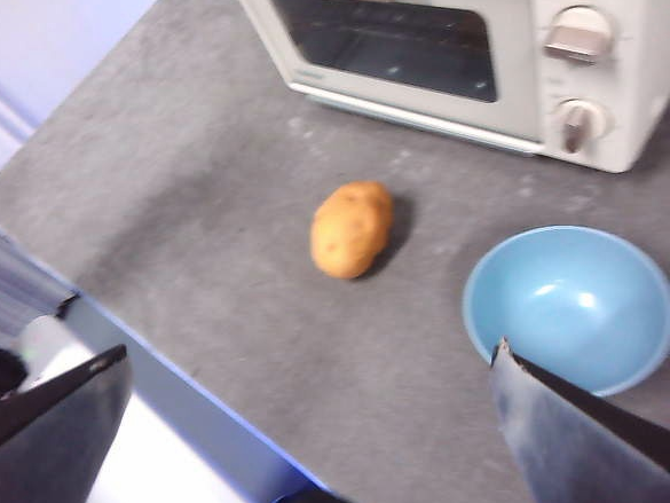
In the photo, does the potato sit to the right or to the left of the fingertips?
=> Right
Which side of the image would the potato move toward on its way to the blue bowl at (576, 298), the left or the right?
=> Right
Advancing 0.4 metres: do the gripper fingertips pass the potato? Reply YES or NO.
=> YES
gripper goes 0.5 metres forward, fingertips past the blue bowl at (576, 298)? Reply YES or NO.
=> YES
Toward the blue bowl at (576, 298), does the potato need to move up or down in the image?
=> Down
